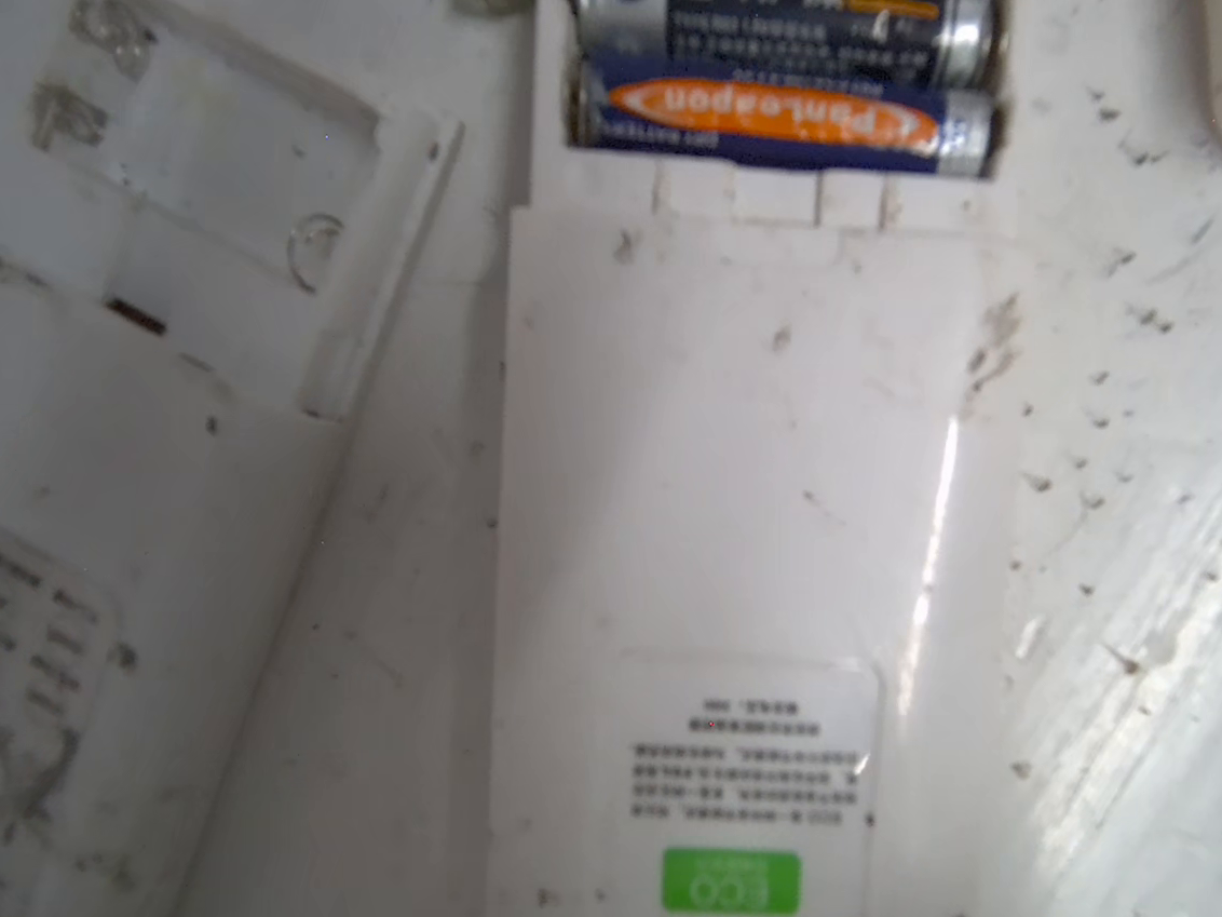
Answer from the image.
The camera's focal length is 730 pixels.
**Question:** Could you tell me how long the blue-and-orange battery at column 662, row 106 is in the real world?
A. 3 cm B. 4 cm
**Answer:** B

